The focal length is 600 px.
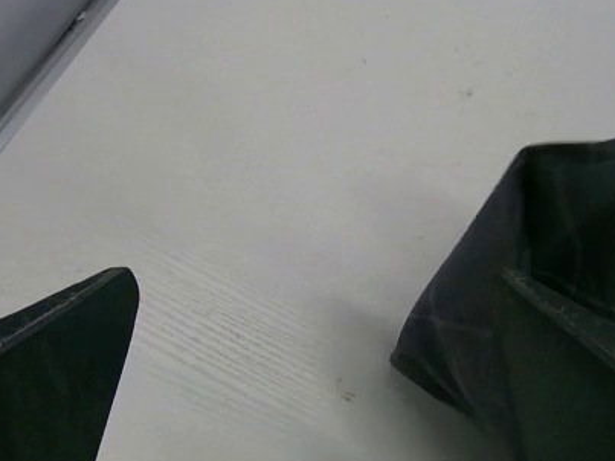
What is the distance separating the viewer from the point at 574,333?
9.7 centimetres

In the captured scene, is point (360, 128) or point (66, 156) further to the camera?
point (360, 128)

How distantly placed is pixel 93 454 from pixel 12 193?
32.2 centimetres

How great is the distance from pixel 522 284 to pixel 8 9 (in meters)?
0.417

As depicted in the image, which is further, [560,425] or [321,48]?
[321,48]

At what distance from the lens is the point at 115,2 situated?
46.4cm

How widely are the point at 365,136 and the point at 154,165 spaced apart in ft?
0.524

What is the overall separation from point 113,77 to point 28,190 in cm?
10.3

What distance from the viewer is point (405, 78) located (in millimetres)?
488

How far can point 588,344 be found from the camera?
9.2 centimetres

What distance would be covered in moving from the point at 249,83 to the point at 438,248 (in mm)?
191

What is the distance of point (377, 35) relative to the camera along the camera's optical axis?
0.497 meters

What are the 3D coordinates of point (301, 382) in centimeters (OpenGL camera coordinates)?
(-0.4, -10.0, -39.8)

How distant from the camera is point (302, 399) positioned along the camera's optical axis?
395mm

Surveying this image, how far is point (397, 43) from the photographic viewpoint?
0.498 metres

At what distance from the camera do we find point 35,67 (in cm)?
44.7

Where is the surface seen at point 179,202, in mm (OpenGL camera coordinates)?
(-89, 20, -421)

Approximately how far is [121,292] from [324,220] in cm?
30.0

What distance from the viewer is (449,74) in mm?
497

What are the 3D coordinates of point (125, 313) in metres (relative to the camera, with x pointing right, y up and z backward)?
(-0.043, -0.020, -0.145)

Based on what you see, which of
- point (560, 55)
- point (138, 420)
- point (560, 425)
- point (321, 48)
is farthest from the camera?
point (560, 55)

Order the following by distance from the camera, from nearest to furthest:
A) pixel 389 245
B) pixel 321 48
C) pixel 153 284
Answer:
pixel 153 284, pixel 389 245, pixel 321 48

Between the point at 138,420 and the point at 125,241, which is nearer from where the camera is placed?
the point at 138,420
